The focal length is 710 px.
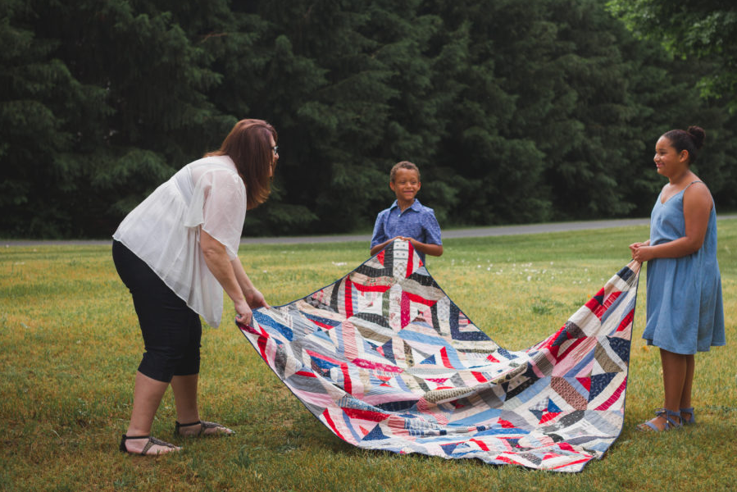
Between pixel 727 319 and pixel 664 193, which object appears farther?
pixel 727 319

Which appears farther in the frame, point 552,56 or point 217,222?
point 552,56

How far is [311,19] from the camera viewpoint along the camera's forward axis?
2751cm

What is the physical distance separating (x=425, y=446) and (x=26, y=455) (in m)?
2.37

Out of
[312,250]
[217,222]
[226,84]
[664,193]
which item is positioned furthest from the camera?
[226,84]

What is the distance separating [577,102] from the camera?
145ft

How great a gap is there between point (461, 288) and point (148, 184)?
53.7ft

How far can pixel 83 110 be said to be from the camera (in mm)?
23667

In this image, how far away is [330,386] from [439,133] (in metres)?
29.9

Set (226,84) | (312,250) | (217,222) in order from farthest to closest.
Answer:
(226,84) > (312,250) > (217,222)

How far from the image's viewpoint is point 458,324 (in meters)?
5.55

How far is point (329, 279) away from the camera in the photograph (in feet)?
37.8

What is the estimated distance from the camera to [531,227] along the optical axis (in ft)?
102

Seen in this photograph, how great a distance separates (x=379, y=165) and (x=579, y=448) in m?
26.4

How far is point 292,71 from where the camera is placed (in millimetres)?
26427

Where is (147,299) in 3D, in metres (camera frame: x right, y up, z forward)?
(-1.27, -0.31, 4.06)

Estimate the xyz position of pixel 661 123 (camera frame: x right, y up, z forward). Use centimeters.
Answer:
(2025, 848, 4883)

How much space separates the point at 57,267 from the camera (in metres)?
12.0

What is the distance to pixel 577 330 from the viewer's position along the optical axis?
4714 millimetres

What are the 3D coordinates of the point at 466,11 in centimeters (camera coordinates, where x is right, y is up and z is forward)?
(497, 1195, 3616)

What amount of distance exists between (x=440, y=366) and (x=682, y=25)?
1440cm

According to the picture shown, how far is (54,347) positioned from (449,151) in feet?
103

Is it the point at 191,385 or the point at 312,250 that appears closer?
the point at 191,385
